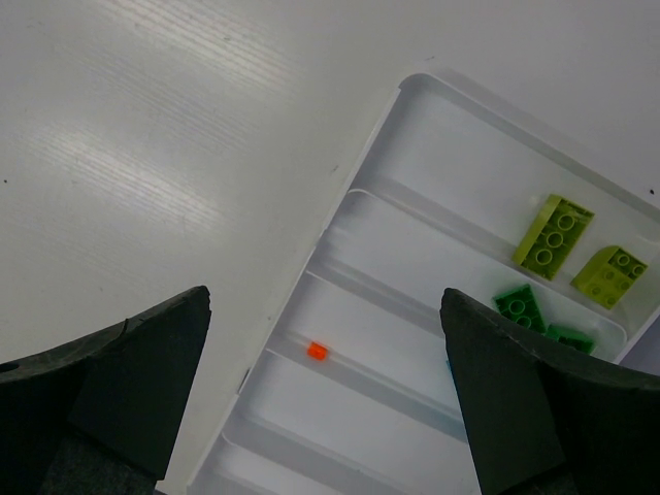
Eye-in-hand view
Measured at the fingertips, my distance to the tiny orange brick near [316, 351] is 0.24 meters.
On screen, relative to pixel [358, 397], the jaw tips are higher.
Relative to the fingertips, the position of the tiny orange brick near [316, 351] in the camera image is lower.
